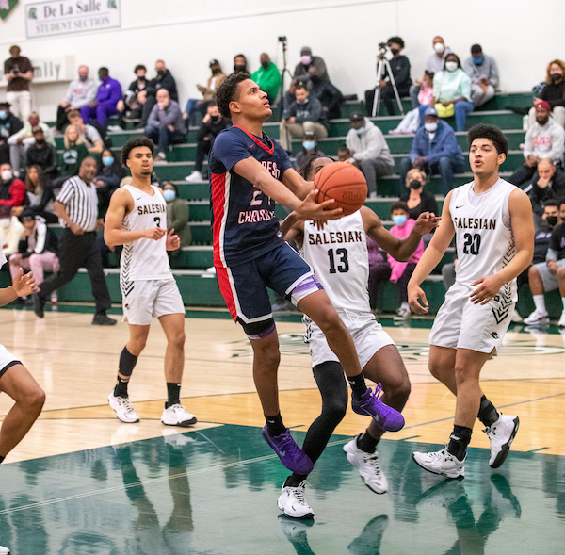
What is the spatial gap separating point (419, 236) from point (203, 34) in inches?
612

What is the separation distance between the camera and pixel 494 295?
14.8ft

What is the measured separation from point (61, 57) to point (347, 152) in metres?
10.3

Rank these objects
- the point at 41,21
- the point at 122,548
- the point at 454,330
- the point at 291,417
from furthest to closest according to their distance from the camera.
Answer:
1. the point at 41,21
2. the point at 291,417
3. the point at 454,330
4. the point at 122,548

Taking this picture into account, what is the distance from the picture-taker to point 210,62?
1744 centimetres

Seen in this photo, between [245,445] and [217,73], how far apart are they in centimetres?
1297

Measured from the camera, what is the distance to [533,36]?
15602 millimetres

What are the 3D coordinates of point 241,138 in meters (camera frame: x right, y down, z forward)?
(-0.18, -0.62, 4.03)

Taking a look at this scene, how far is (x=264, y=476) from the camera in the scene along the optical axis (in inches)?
192

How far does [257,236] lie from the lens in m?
4.12

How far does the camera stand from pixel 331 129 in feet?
52.7

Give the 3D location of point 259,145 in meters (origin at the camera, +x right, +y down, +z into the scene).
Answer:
(-0.11, -0.60, 4.11)

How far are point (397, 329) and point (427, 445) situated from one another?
18.4 ft

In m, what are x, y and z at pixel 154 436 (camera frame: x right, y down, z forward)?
(-0.84, 1.05, 5.95)

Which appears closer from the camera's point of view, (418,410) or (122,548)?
(122,548)

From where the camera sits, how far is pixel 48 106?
21.5m

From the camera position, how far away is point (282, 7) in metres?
18.1

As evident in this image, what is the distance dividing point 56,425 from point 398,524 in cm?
312

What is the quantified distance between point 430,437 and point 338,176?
2457 mm

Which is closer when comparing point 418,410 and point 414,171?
point 418,410

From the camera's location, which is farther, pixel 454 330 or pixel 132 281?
pixel 132 281

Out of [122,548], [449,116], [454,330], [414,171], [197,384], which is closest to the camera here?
[122,548]

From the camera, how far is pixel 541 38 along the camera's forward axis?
15.5 metres
